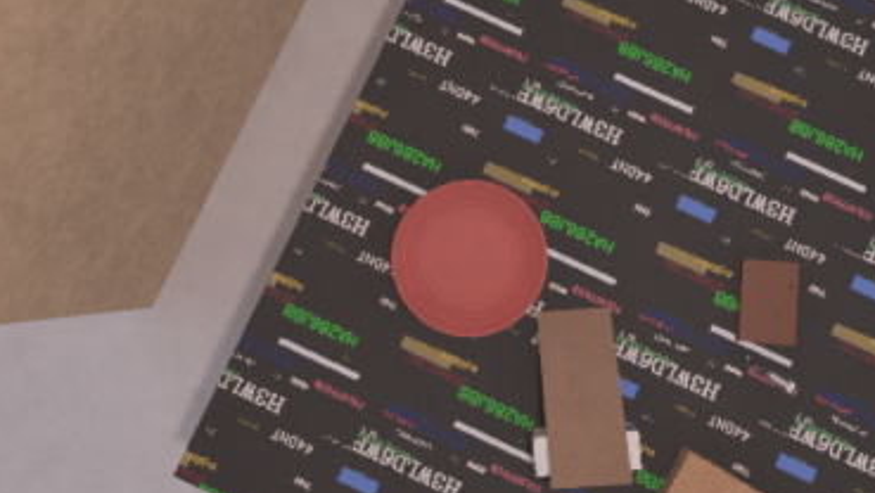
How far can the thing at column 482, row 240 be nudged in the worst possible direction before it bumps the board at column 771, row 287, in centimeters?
Around 19.6 cm
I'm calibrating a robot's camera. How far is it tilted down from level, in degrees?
Around 86°
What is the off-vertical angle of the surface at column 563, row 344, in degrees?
Around 66°
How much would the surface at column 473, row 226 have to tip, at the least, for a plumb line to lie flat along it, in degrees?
Around 87°
